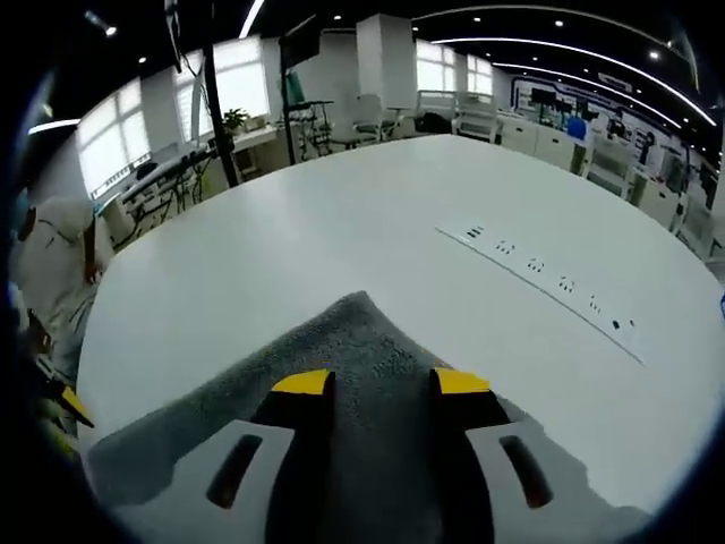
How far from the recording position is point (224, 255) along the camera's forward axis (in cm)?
26.6

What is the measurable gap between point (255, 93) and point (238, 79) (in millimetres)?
462

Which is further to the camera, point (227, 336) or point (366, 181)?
point (366, 181)

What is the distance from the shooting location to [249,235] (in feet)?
0.981

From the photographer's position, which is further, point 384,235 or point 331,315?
point 384,235

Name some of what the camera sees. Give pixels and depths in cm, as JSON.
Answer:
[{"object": "towel", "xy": [340, 351], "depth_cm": 15.9}, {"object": "table", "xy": [340, 215], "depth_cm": 31.7}]

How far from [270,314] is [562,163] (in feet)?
8.272

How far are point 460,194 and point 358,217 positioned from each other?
0.170 metres

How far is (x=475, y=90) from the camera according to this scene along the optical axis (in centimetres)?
442.9

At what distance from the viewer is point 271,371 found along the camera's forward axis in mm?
146

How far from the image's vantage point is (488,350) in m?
0.152

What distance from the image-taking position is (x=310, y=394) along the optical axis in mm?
79

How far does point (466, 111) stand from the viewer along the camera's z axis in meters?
2.091

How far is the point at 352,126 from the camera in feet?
9.179

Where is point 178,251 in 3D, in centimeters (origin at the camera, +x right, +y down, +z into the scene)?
(-31.8, -2.3, 29.2)

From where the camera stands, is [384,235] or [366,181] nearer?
[384,235]

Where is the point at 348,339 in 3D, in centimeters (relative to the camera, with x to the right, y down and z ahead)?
(-1.9, 5.4, 16.7)

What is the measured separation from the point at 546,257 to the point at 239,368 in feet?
1.050
